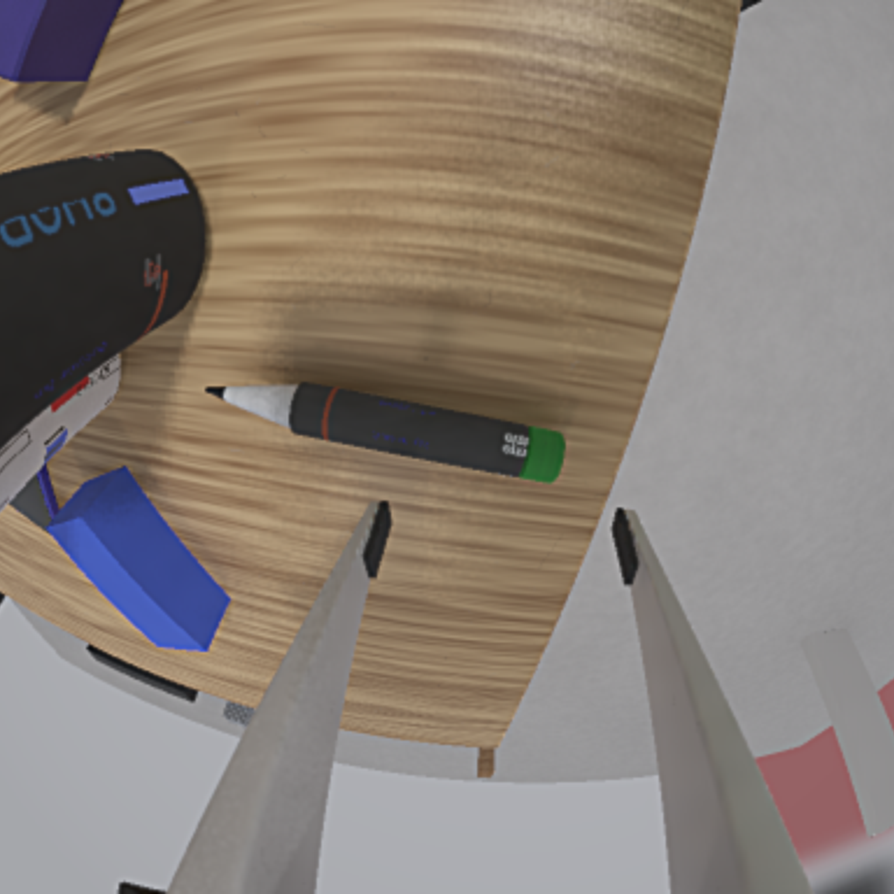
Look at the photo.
[request] Do you know how far the fingertips are from the block seen at [140, 562]? Use mm. No need to be exact. Tell me briefly.
[reply] It measures 153mm.
[request] Approach-axis distance from fingertips to the marker, please. Use mm. No need to be exact. Tell me briefly.
[reply] I'd say 12mm.
[request] The marker sits on which side of the fingers, left or right? Tell me briefly.
[reply] Left, as far as I can tell.
[request] Tell me whether pixel [618, 387] or pixel [373, 157] is closer to the end effector's fingertips. Tell me briefly.
[reply] Pixel [618, 387] is the nearer one.
